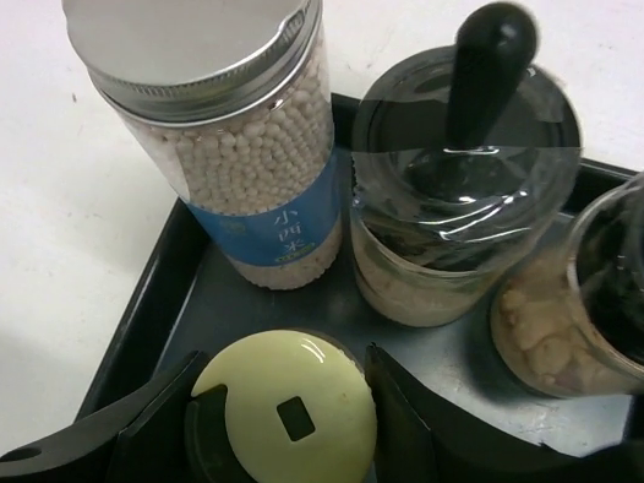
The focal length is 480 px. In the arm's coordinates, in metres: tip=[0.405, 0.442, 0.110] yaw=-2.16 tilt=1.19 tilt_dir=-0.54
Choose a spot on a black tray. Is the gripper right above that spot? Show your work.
Black tray: pixel (191, 303)
Where the gripper would land: (287, 361)
Offset right in the image ≈ -0.059 m
Offset up in the image ≈ 0.046 m
Image right, in the arm's axes = (cos(yaw), sin(yaw)) = (cos(-2.16), sin(-2.16)) = (-0.556, -0.831)
Image up, in the arm's axes = (-sin(yaw), cos(yaw)) = (0.831, -0.556)
Move = offset right × image right + offset up × image up = -0.059 × (-0.556, -0.831) + 0.046 × (0.831, -0.556) = (0.071, 0.023) m
New position = tip + move = (0.405, 0.442) + (0.071, 0.023) = (0.476, 0.465) m
Length of the move = √(0.071² + 0.023²) = 0.075 m
Lined up (within 0.02 m)? 0.075 ≥ 0.02, so no
